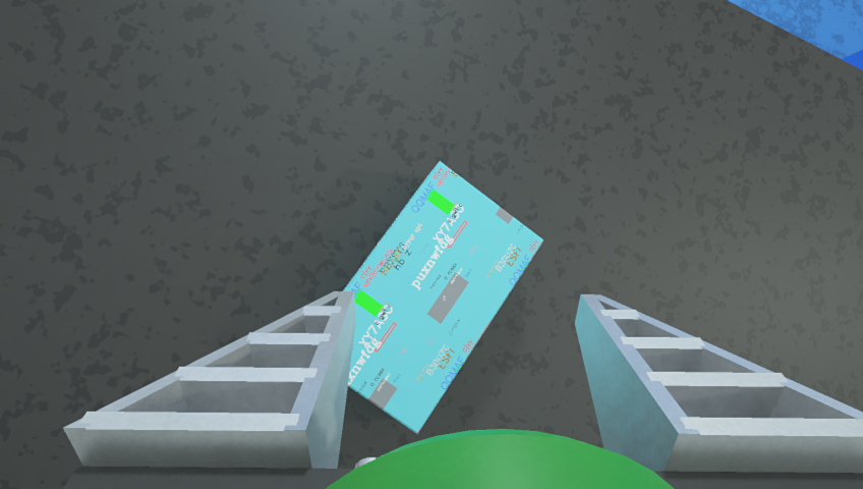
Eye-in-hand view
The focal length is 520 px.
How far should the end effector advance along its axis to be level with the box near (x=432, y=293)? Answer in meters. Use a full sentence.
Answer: Counting only the direction the gripper points, the box near (x=432, y=293) is ahead of the jaw tips by 0.091 meters.
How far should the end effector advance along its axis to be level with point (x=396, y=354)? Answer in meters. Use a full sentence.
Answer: Counting only the direction the gripper points, point (x=396, y=354) is ahead of the jaw tips by 0.072 meters.
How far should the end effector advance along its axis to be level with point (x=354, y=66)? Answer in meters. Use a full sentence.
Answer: Counting only the direction the gripper points, point (x=354, y=66) is ahead of the jaw tips by 0.186 meters.
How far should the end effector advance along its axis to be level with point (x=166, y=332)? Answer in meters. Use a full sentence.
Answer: Counting only the direction the gripper points, point (x=166, y=332) is ahead of the jaw tips by 0.087 meters.
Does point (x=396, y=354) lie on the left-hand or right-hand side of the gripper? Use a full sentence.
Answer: With respect to the fingers, point (x=396, y=354) is located on the left.
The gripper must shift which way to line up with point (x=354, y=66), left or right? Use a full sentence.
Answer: Aligning the TCP with point (x=354, y=66) requires a shift to the left.
